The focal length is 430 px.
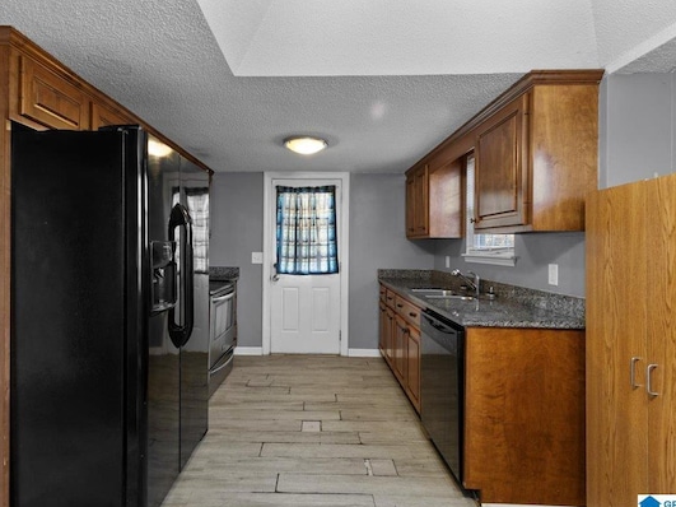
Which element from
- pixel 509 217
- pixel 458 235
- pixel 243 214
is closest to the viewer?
pixel 509 217

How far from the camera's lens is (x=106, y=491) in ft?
5.34

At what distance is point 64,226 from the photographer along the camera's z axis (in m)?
1.63

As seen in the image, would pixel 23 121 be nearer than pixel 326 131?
Yes

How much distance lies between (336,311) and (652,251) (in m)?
3.85

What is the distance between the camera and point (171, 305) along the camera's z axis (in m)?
1.91

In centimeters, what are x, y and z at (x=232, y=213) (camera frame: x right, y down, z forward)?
(-127, -48, 507)

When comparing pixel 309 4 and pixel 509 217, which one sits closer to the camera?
pixel 309 4

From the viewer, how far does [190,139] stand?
349cm

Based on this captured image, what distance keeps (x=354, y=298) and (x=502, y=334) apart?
3.05 metres

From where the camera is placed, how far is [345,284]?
5.13 metres

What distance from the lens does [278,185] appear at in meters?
5.10

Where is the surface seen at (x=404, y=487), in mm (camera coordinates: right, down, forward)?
(346, 1237, 2305)

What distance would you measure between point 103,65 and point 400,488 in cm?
261

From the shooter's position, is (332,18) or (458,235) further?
(458,235)

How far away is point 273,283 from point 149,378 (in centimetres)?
338

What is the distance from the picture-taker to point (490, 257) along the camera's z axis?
3447mm

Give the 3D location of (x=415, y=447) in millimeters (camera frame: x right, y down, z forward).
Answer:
(485, 1226, 2754)

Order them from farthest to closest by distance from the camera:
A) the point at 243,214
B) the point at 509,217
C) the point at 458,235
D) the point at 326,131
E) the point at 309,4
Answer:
the point at 243,214 → the point at 458,235 → the point at 326,131 → the point at 509,217 → the point at 309,4

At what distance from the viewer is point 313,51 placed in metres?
2.13

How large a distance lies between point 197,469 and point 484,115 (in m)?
2.72

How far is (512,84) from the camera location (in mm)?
2356

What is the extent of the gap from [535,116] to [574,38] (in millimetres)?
366
